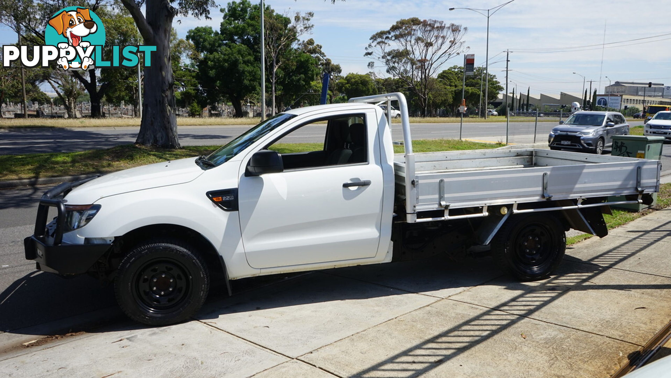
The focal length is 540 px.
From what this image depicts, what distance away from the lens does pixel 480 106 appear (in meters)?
71.8

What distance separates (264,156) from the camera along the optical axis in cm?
479

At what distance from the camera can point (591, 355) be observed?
4.08 metres

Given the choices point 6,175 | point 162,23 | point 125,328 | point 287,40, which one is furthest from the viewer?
point 287,40

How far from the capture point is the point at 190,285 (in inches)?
188

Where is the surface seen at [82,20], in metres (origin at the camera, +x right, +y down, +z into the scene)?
(-13.99, -9.27, 29.86)

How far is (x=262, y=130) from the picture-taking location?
17.8 ft

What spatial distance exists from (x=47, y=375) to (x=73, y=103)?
190 feet

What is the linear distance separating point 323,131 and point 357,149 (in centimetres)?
74

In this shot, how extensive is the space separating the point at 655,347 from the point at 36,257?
5208 millimetres

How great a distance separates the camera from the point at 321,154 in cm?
620

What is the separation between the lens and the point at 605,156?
672 centimetres

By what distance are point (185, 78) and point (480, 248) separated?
5351 centimetres

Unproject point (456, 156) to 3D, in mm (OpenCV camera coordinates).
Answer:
(1623, -438, 7266)

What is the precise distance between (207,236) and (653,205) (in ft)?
28.8

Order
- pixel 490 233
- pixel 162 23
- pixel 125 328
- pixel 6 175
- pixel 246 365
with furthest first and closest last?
pixel 162 23 → pixel 6 175 → pixel 490 233 → pixel 125 328 → pixel 246 365

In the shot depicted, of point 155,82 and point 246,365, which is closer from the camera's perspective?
point 246,365

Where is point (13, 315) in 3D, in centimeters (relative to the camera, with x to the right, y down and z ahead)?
(-308, 120, 517)

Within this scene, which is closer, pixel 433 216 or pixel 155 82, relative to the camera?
pixel 433 216

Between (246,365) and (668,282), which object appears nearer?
(246,365)

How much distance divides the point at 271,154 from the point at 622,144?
23.4 feet

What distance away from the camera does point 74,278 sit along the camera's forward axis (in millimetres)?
6164

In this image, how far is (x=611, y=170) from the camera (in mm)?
5930
